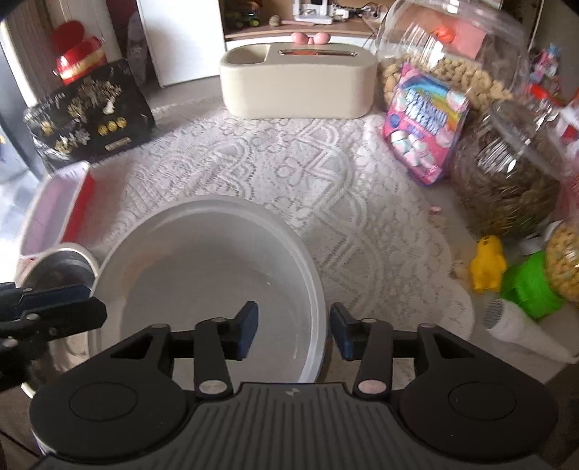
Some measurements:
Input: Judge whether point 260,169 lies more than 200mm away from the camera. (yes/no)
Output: yes
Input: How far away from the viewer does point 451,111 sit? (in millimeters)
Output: 252mm
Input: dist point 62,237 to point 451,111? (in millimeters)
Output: 512mm
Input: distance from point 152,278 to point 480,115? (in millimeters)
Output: 366mm
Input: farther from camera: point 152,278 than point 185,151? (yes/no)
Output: no
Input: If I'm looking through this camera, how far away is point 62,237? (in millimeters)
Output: 257mm
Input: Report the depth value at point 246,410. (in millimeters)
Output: 47mm
